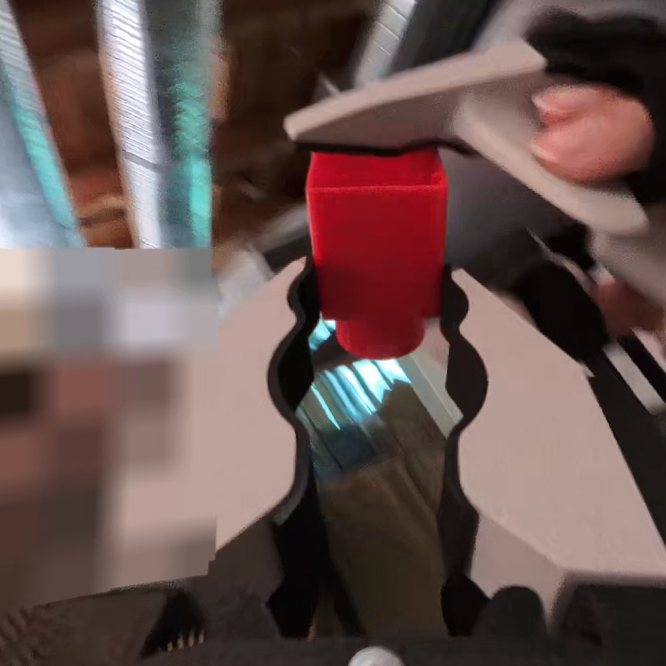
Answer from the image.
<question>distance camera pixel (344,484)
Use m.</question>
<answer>Somewhere near 0.545 meters.</answer>
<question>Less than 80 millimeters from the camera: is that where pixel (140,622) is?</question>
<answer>yes</answer>
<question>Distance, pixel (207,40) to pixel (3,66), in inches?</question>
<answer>Approximately 30.3 inches.</answer>
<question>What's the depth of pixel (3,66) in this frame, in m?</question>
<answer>I'd say 2.096 meters.</answer>
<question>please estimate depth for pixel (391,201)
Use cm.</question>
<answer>Depth: 11.9 centimeters.</answer>
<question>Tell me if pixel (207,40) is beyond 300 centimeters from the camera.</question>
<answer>no</answer>
